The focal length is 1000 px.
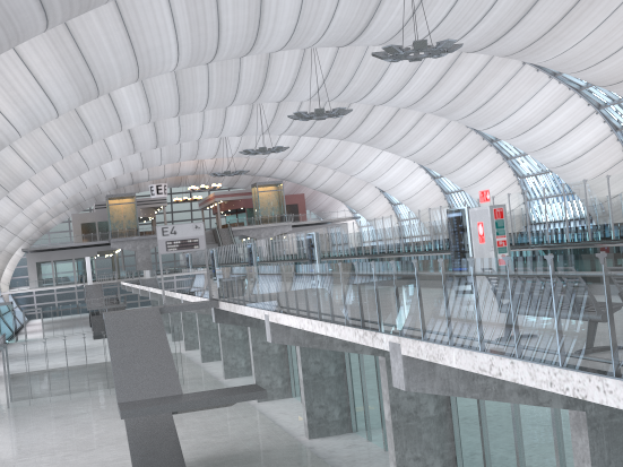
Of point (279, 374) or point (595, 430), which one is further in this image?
point (279, 374)

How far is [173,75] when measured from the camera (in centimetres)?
6233

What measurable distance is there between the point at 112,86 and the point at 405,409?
29473 mm

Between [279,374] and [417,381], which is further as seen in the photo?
[279,374]

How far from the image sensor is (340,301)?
16954 mm

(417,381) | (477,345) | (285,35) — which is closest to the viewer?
(477,345)

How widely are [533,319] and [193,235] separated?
24424mm

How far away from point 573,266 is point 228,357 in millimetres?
45685

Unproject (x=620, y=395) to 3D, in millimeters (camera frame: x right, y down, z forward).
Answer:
(2579, 1352, 8251)

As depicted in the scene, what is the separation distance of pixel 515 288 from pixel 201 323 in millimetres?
54241

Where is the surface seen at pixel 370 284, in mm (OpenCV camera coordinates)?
(893, 770, 15126)

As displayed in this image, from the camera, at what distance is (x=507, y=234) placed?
751 inches

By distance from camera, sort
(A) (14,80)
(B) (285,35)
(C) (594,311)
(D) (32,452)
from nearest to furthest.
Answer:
1. (C) (594,311)
2. (D) (32,452)
3. (A) (14,80)
4. (B) (285,35)

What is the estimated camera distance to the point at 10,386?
50.6 meters

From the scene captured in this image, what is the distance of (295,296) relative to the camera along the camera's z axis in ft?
67.2

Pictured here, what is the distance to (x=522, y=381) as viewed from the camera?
399 inches

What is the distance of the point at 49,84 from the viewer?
4486 centimetres

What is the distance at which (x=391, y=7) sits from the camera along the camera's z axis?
48345 millimetres

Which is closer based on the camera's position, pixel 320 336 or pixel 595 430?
pixel 595 430

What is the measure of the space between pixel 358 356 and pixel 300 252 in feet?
54.2

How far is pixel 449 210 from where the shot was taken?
828 inches

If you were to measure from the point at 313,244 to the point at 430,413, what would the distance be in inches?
418

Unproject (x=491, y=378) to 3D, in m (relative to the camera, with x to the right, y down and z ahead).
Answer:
(2.59, 2.08, 14.29)
